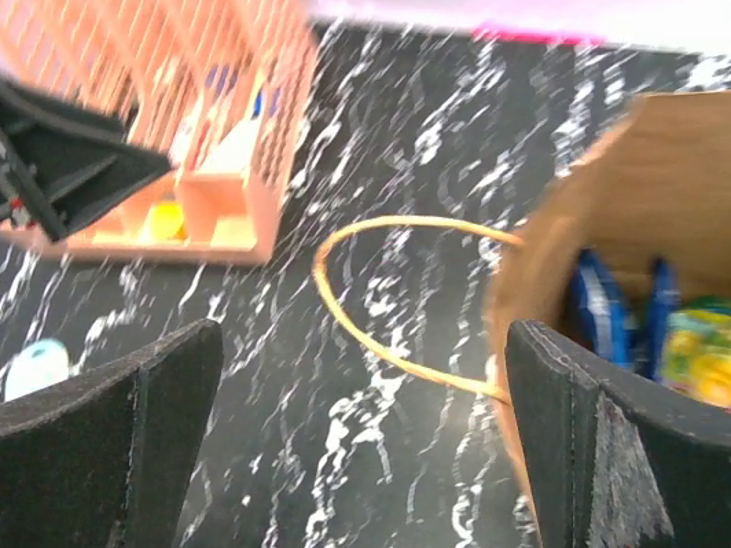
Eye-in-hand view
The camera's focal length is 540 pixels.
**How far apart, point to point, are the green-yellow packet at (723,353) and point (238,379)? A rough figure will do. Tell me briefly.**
Looks like 44cm.

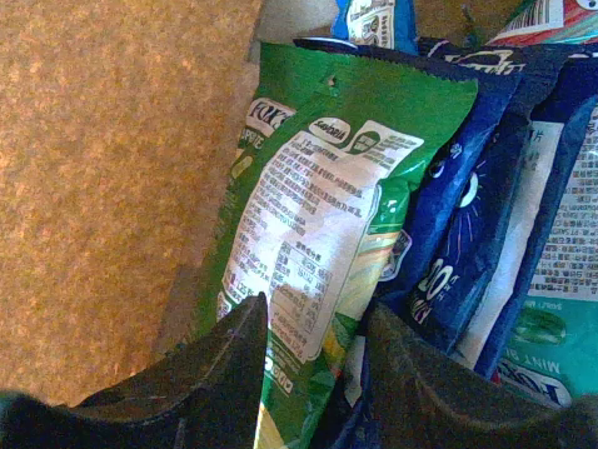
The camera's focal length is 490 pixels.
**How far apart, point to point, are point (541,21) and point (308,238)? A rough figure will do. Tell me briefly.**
Looks like 12cm.

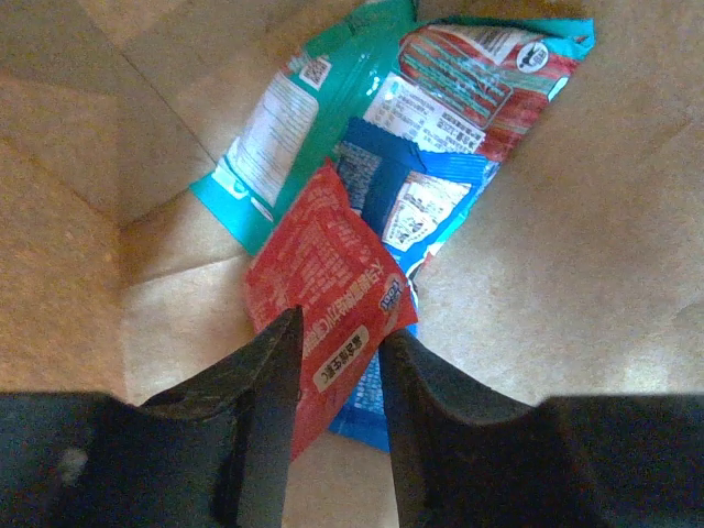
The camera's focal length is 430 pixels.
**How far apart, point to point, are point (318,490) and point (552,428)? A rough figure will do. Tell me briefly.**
Looks like 23cm.

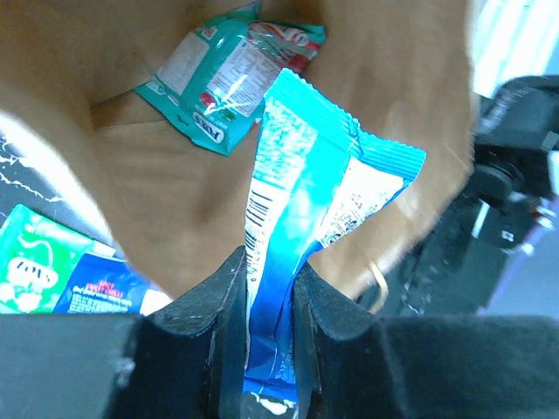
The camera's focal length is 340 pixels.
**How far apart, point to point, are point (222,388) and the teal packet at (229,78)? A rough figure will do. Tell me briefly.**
Looks like 32cm.

